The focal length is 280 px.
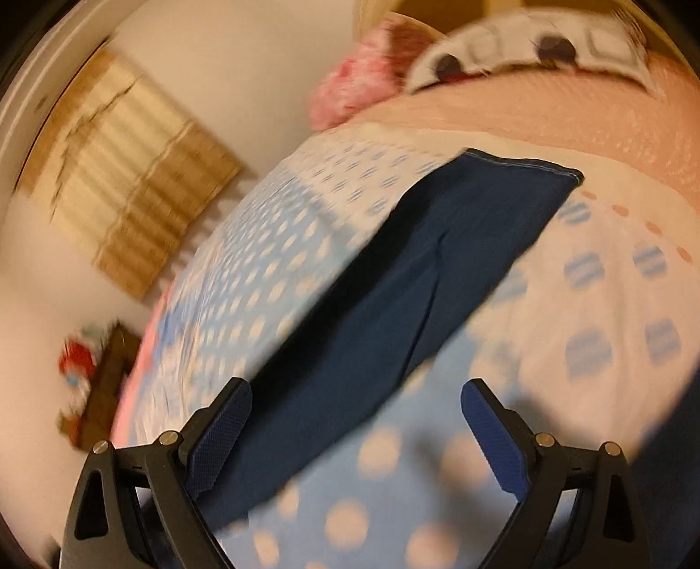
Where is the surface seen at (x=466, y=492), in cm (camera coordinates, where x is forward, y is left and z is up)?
(10.1, -6.0, -10.6)

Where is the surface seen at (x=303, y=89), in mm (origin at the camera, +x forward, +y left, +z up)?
(1691, 359, 1502)

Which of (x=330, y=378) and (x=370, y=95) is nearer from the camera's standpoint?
(x=330, y=378)

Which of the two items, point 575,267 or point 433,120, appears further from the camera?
point 433,120

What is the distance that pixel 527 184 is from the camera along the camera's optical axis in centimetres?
19.7

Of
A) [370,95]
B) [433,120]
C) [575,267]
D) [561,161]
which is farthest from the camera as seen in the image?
[370,95]

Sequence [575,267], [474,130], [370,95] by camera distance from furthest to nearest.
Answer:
[370,95] → [474,130] → [575,267]

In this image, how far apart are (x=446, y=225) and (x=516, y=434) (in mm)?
200

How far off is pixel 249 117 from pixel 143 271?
4.860 ft

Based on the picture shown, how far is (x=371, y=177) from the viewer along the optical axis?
400mm

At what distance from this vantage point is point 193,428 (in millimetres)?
70

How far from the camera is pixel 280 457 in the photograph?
181 mm

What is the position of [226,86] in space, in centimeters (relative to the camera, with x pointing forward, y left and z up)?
(148.8, 90.8, 148.6)

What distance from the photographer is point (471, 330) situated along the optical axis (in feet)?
0.529

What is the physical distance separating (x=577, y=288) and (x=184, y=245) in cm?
237.0

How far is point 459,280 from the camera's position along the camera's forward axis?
0.189 metres

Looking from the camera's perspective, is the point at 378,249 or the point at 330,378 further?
the point at 378,249

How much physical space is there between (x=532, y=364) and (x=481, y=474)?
0.066 metres

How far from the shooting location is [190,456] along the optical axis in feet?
0.192

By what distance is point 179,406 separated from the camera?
1.224ft

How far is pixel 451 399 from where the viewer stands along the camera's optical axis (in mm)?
142

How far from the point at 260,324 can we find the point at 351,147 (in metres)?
0.442

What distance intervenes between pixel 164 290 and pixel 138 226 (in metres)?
0.631
